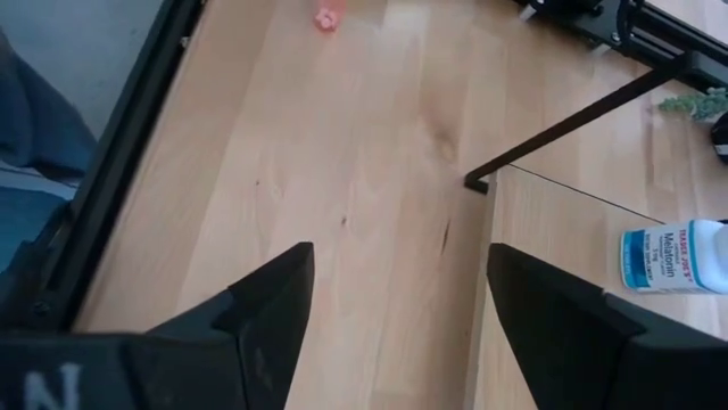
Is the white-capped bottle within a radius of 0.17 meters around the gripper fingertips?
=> No.
